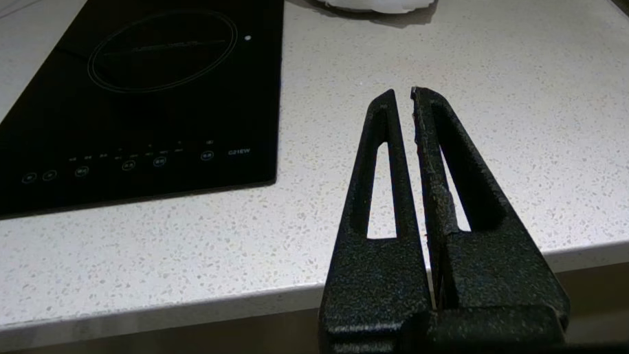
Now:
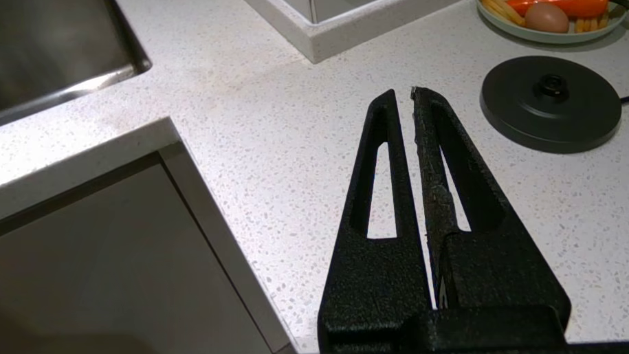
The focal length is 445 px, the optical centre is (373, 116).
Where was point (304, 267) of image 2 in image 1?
[116, 273]
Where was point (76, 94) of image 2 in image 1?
out of view
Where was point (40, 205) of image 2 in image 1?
out of view
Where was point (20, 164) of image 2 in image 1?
out of view
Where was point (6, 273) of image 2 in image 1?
out of view
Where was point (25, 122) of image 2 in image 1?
out of view
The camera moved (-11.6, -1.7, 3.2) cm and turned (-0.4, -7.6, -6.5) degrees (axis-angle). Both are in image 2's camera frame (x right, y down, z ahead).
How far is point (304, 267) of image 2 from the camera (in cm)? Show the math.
In image 1: (116, 273)
Lens distortion: small
With the camera's turn undone = (116, 273) rotated by (0.4, 7.6, 6.5) degrees = (175, 235)
Parallax in x = 175 - 304 = -129 px
Pixels from centre = 175 - 373 = -198 px
Depth = (focal length * move right - pixels from centre * move ahead) / parallax = (445 * (-11.6) - (-198) * 3.2) / (-129) = (-5162 - (-633.6)) / (-129) = -4528.4 / (-129) = 35.1 cm
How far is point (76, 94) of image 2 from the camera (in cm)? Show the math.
In image 1: out of view, so can't triangulate
Estimated depth: about 53.7 cm
